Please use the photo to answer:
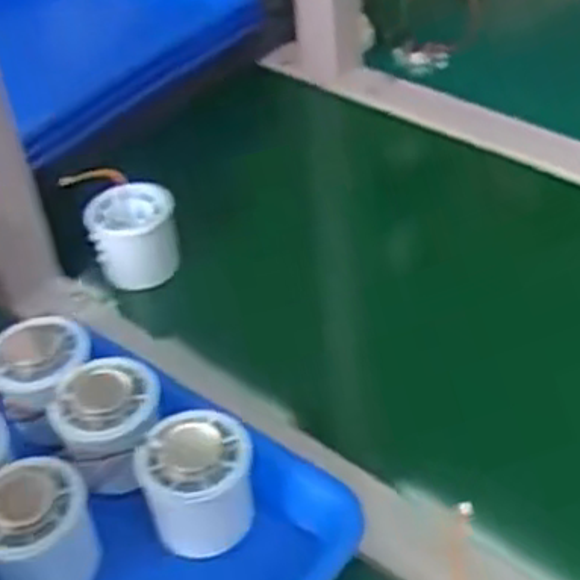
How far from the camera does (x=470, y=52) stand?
0.868m

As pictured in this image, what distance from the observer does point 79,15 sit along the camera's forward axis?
0.927 metres

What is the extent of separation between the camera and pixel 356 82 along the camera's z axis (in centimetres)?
81.6

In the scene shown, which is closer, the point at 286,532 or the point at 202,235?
the point at 286,532

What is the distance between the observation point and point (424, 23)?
0.870 meters

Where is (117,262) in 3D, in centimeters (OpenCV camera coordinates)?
(-11.6, -1.9, 64.5)

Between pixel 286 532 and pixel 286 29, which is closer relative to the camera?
pixel 286 532

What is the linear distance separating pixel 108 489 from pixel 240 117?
381 millimetres

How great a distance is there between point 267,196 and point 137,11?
233 millimetres

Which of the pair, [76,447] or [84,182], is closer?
[76,447]

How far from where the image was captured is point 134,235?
63.3 centimetres

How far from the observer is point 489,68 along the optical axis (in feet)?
2.874

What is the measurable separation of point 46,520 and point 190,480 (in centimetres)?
6.9

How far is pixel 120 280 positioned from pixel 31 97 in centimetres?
46.0

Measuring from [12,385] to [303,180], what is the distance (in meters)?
0.401

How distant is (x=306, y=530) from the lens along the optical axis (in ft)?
1.625

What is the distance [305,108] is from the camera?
2.587 feet

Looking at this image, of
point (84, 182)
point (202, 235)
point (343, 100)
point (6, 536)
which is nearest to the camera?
point (6, 536)

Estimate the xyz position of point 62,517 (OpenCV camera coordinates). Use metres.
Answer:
(-0.107, 0.107, 0.460)

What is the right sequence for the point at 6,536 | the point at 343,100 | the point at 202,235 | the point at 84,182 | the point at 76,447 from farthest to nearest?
the point at 202,235, the point at 343,100, the point at 84,182, the point at 76,447, the point at 6,536

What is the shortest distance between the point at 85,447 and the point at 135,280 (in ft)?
0.589

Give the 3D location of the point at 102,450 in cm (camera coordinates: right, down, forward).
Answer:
(-9.6, 8.2, 49.7)

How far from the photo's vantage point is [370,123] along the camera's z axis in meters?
0.799
